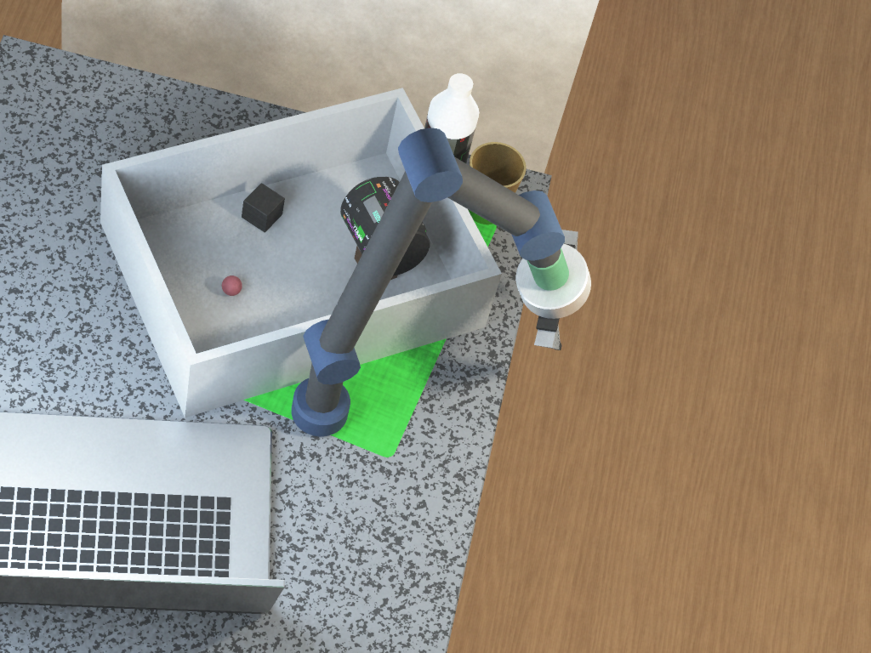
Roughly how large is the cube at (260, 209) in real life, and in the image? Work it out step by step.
Physical size ≈ 5.0 cm
Edge pixels: (251, 224), (273, 191)
Size in the image = sqrt((273 - 251)^2 + (224 - 191)^2) = 40 px
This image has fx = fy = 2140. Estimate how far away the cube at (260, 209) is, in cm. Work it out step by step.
Depth = focal length * physical size / size in the image = 2140 * 5.0 / 40 = 267.5 cm
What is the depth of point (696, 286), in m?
3.60
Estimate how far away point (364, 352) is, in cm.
260.7
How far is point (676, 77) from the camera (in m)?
3.85
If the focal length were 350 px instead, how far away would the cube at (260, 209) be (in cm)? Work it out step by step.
Depth = focal length * physical size / size in the image = 350 * 5.0 / 40 = 43.8 cm
